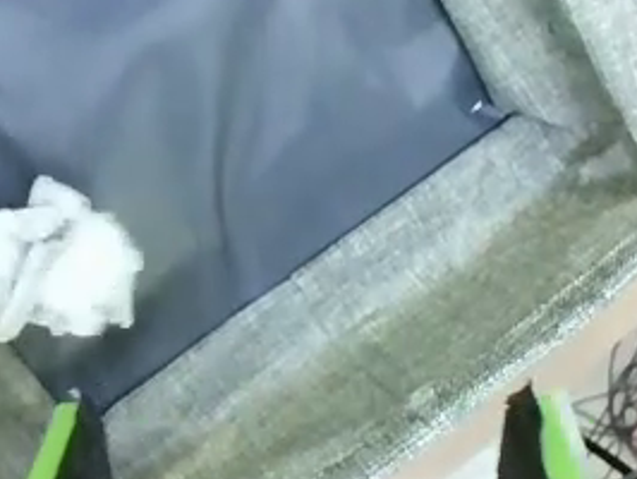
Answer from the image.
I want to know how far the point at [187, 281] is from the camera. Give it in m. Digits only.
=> 0.317
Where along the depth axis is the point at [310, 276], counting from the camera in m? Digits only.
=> 0.336
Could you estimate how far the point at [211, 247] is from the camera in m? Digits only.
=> 0.318
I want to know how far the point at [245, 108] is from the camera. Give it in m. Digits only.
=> 0.311
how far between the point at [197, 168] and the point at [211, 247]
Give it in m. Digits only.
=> 0.030
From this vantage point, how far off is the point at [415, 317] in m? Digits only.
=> 0.327
